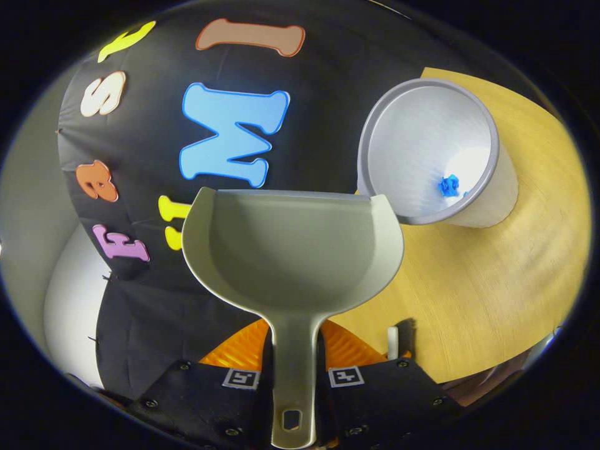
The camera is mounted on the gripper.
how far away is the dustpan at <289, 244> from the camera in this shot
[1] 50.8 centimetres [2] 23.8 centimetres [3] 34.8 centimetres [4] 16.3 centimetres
[4]
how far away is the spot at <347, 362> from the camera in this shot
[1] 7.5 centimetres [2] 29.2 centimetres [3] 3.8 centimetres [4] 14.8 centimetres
[1]
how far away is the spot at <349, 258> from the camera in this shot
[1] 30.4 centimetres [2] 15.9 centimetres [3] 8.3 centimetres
[2]
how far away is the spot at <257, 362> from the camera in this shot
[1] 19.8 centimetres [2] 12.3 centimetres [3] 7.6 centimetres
[3]
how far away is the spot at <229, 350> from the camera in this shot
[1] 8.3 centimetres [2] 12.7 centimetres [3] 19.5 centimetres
[1]
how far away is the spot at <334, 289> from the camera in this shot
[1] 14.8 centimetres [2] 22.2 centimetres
[1]
